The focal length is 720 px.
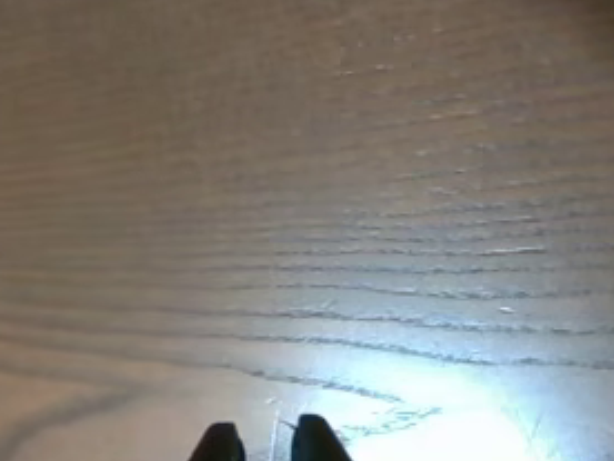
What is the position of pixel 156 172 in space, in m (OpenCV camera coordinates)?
(-0.053, -0.020, 0.248)

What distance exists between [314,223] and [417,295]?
39 millimetres

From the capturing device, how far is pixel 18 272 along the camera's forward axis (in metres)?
0.28

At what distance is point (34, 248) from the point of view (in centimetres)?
27.3

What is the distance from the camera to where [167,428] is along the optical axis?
0.865ft

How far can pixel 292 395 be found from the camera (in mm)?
244

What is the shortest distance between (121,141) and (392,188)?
0.10 metres

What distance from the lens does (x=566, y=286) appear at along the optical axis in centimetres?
20.9

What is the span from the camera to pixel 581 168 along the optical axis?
202 millimetres

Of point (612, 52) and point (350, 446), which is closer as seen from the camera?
point (612, 52)

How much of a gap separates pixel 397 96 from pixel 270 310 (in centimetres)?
8.1

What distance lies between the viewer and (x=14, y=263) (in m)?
0.28

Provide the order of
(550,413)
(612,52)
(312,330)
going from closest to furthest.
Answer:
(612,52) → (550,413) → (312,330)

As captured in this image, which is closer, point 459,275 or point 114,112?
point 459,275

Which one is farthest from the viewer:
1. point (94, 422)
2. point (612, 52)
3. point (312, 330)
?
point (94, 422)

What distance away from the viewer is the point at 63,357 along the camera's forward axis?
27.6cm

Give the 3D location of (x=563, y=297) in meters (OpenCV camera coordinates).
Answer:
(0.072, 0.019, 0.210)

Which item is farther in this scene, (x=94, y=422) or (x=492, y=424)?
(x=94, y=422)

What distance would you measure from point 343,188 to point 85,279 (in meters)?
0.11

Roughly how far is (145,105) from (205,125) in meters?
0.02

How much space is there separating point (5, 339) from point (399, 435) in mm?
161

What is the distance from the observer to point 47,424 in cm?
28.4

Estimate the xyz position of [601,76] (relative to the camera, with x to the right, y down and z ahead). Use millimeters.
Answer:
(79, -41, 197)
